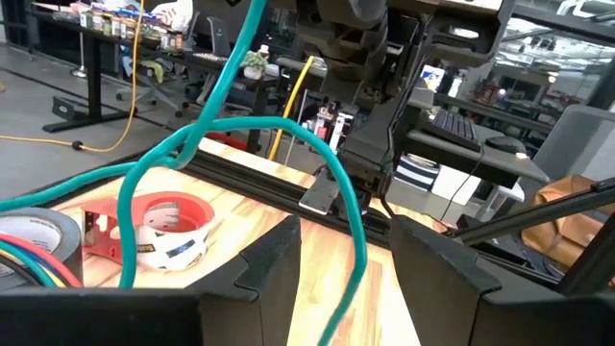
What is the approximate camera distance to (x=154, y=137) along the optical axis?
8.524 feet

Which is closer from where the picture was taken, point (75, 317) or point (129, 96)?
point (75, 317)

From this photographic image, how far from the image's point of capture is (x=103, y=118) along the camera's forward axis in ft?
8.483

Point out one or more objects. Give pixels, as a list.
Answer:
- green strand [357, 231]
- red tape ring [159, 226]

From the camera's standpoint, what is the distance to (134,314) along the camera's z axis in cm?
3.4

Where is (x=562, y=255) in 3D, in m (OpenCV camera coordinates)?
(1.002, 0.313, 1.221)

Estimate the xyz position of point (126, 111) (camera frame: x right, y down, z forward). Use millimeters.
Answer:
(-1716, -601, 2879)

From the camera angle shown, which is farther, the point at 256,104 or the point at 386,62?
the point at 256,104

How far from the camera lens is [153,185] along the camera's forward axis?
1.631 feet

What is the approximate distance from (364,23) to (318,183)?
0.473 metres

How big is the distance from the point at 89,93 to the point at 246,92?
1.250m

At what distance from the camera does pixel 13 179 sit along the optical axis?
166.3cm

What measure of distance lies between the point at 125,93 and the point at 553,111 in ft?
14.688

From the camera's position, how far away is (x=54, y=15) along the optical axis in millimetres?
1920

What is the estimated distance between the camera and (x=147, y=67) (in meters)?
3.032

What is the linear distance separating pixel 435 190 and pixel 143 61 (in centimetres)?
313.0

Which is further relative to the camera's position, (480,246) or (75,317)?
(480,246)

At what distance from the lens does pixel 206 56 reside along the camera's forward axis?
187.9 cm
